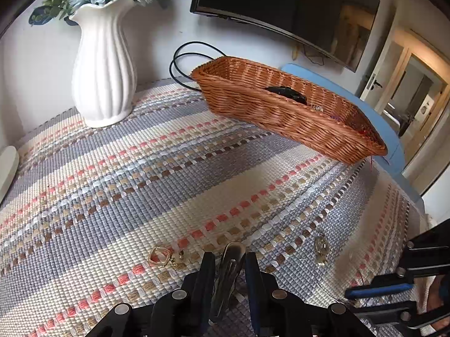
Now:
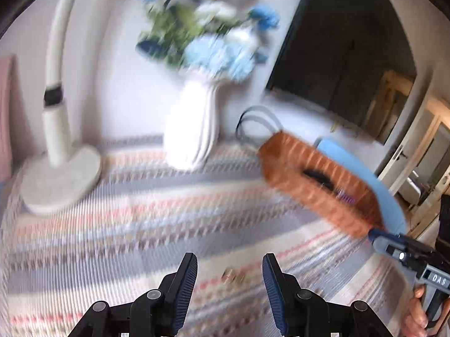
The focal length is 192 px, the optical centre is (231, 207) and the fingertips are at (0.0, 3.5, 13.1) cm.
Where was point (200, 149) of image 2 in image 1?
[114, 95]
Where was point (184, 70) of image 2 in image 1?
[72, 13]
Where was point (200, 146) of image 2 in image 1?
[112, 91]
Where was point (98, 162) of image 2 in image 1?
[15, 156]
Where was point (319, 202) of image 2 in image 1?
[292, 122]
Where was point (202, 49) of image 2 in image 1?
out of view
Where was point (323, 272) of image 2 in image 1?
[318, 218]
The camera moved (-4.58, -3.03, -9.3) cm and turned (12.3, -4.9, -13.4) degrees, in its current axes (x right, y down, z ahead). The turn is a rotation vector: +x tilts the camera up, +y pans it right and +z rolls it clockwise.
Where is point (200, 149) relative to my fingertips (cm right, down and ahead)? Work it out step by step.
In image 1: (114, 95)
Lens distortion: too large to triangulate
Estimated depth ≈ 30.0 cm
Right of the camera ≈ -4.9 cm
Down from the camera ≈ -9.4 cm
Offset = (right, down, depth) - fingertips = (-4.9, -9.4, 30.0) - (0.0, 3.5, 13.1) = (-4.9, -12.9, 16.9) cm
Is that point where the fingertips would close? no
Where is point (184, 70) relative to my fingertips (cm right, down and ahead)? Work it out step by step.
In image 1: (72, 13)
Lens distortion: too large to triangulate
Estimated depth ≈ 20.5 cm
Right of the camera ≈ -6.3 cm
Down from the camera ≈ -18.6 cm
Offset = (right, down, depth) - fingertips = (-6.3, -18.6, 20.5) - (0.0, 3.5, 13.1) = (-6.3, -22.1, 7.4) cm
Is that point where the fingertips would close? no
